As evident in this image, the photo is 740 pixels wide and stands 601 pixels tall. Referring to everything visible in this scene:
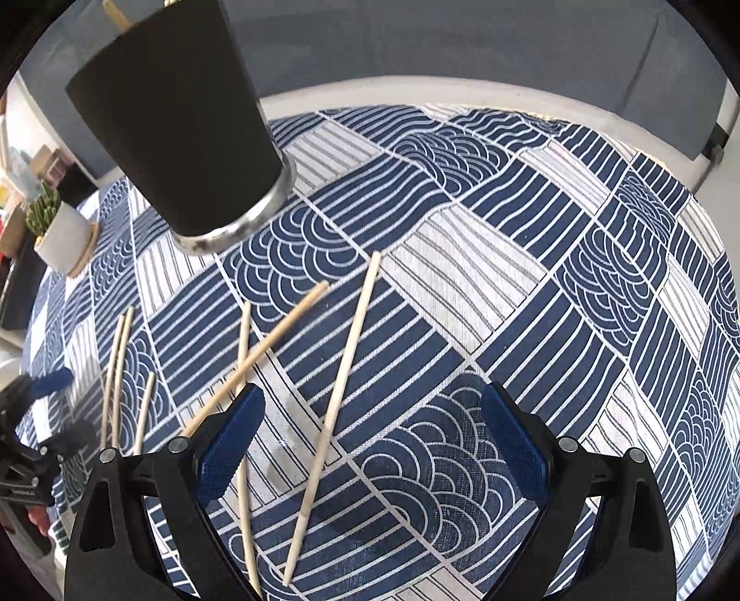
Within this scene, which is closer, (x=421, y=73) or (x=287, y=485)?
(x=287, y=485)

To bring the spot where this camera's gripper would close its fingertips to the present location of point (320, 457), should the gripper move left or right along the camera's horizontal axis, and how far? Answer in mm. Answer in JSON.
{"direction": "left", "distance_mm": 23}

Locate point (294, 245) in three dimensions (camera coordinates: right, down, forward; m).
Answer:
(-0.045, -0.039, 0.170)

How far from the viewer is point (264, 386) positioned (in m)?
0.137

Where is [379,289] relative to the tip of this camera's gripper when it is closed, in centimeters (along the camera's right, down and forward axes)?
(0.5, -4.6, 2.2)

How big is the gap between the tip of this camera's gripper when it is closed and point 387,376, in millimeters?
10

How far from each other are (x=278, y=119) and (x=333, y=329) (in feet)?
0.813

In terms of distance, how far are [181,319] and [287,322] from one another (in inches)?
3.24

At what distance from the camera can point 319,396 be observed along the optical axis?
0.433 feet

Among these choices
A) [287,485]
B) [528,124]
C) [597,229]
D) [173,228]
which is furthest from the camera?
[528,124]

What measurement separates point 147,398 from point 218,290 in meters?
0.090

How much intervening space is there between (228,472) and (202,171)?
15.3cm

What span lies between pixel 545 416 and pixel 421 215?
135 millimetres

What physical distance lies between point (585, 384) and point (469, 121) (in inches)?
8.99

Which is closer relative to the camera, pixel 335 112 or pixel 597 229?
pixel 597 229

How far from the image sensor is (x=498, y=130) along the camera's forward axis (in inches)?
7.72

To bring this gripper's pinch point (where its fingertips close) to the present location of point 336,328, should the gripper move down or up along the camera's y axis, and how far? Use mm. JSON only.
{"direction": "up", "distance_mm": 26}

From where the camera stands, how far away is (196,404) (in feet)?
0.445

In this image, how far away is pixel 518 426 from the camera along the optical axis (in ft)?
0.253

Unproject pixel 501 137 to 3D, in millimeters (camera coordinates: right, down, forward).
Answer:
(113, -144, 191)

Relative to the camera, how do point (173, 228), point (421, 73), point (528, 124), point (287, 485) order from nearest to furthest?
1. point (287, 485)
2. point (173, 228)
3. point (528, 124)
4. point (421, 73)

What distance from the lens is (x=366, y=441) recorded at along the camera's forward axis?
0.121 meters

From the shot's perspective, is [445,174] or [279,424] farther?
[445,174]

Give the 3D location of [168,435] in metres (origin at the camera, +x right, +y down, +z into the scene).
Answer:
(-0.122, 0.078, 0.129)

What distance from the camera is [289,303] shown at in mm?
154

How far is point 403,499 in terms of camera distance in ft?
0.355

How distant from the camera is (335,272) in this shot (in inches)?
6.25
